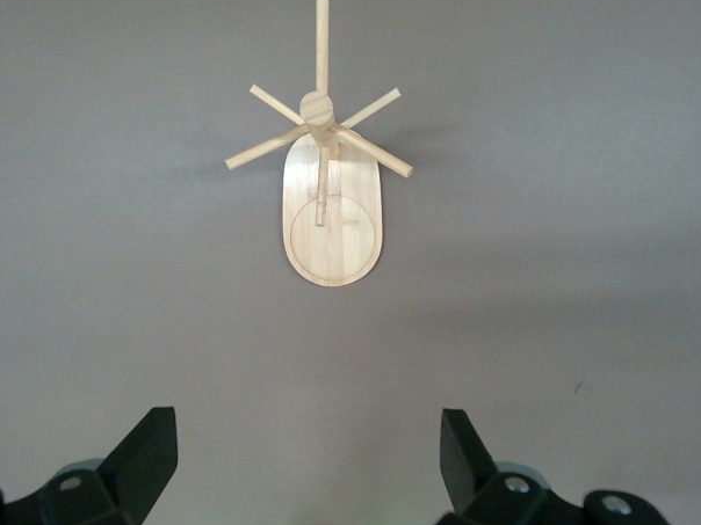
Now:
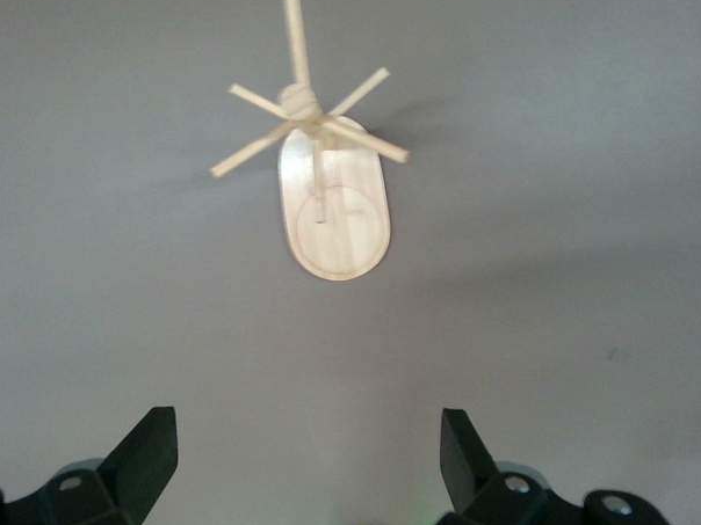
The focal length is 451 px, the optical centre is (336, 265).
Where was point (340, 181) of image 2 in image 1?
[340, 191]
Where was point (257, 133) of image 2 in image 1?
[270, 134]
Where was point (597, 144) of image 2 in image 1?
[585, 187]
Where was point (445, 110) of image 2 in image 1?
[447, 137]
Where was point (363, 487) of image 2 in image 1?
[325, 493]
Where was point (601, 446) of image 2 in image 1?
[559, 477]
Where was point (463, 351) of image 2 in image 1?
[438, 369]
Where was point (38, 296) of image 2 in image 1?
[28, 265]
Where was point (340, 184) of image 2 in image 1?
[339, 194]
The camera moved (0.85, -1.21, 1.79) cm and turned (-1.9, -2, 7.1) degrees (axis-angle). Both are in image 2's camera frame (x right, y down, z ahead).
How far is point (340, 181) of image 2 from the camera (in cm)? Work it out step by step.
In image 1: (340, 191)
Lens distortion: small
Without the rotation = (340, 191) rotated by (1.9, 2, -7.1) degrees = (346, 175)
Parallax in x = 346 - 340 = 6 px, too small to triangulate
Depth: about 59.4 cm
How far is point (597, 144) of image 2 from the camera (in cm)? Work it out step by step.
In image 1: (585, 187)
Lens distortion: small
Without the rotation = (585, 187) rotated by (1.9, 2, -7.1) degrees = (595, 138)
Parallax in y = 138 - 144 = -6 px, too small to triangulate
Depth: about 58.4 cm
